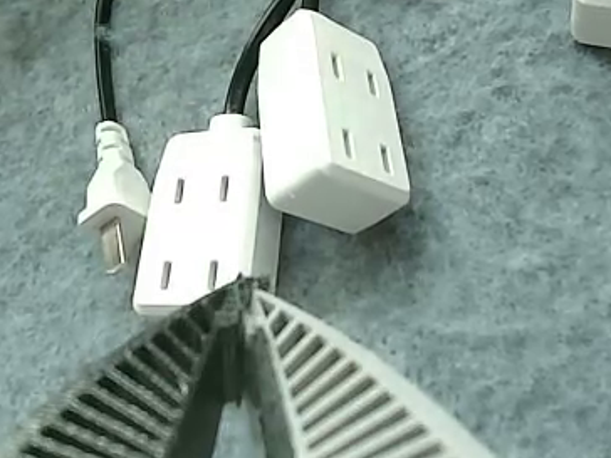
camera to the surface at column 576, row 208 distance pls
170 millimeters
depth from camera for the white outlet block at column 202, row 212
179 millimeters
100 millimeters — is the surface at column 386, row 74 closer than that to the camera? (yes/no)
no
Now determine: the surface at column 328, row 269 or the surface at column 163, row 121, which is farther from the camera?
the surface at column 163, row 121
